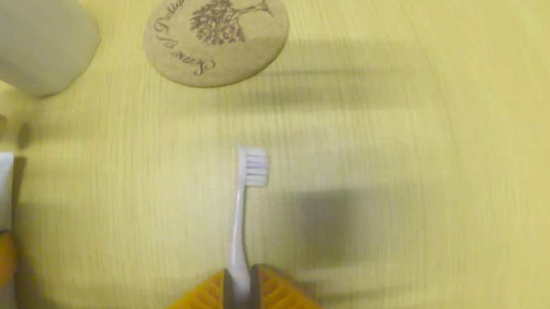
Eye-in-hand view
larger camera distance the surface at (294,0) or the toothbrush located at (241,214) = surface at (294,0)
larger camera distance the surface at (325,260) or the round cork coaster located at (215,31) = round cork coaster located at (215,31)
larger camera distance the surface at (438,83) or the surface at (443,243) = surface at (438,83)
larger camera distance the surface at (106,16) or the surface at (22,30) = surface at (106,16)
